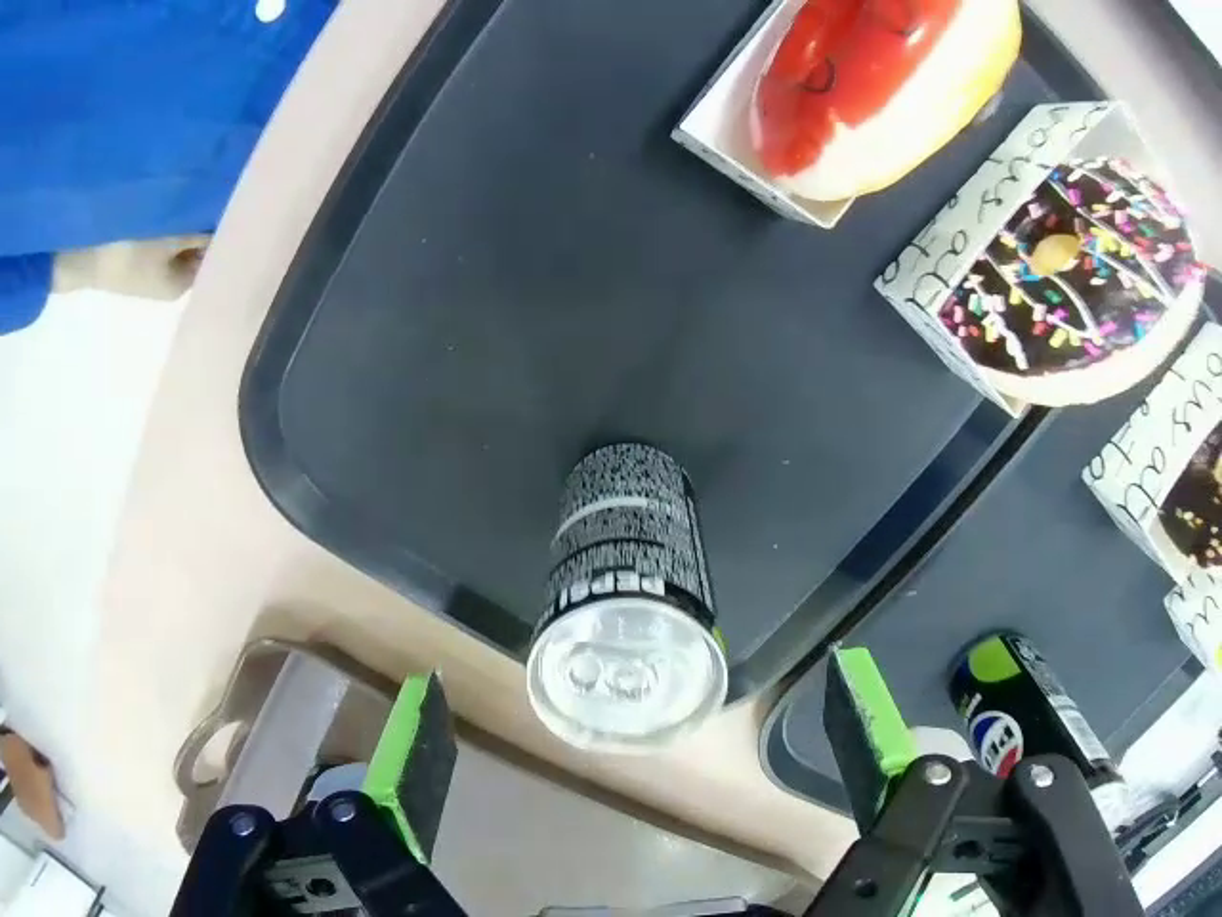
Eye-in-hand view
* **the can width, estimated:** 4 centimetres
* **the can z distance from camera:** 16 centimetres
